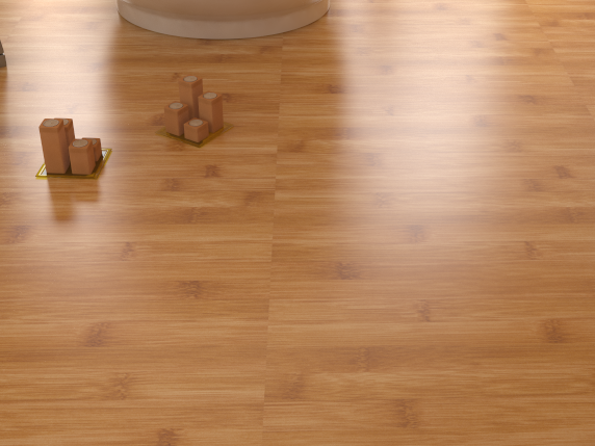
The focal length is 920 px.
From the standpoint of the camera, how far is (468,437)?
148 centimetres

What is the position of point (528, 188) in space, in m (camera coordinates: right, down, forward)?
(0.54, -0.08, 2.11)

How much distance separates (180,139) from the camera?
229 cm

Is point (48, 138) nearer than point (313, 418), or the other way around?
point (313, 418)

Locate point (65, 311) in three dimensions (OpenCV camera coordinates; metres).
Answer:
(-0.43, 0.16, 1.75)

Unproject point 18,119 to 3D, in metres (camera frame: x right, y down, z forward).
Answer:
(-0.71, -0.27, 2.39)

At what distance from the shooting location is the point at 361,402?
1.55 m

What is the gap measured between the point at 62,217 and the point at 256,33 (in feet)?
3.50

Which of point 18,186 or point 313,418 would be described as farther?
point 18,186

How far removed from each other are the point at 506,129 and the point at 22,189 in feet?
3.90

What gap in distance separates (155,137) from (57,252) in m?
0.50

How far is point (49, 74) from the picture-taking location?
8.58 feet

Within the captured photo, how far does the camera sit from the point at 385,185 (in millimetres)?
2120

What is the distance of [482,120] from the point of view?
7.84 ft

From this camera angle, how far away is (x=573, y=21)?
2.97 meters

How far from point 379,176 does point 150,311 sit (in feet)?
2.21

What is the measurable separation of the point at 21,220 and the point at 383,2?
1.59 metres

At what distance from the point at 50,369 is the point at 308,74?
1.29 meters

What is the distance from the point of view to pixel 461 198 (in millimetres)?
2073

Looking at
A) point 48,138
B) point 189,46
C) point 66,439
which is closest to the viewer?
point 66,439

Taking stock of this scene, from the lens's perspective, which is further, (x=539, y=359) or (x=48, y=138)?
(x=48, y=138)

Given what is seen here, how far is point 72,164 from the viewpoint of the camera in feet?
7.04

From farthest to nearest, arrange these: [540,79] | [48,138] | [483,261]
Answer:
[540,79], [48,138], [483,261]
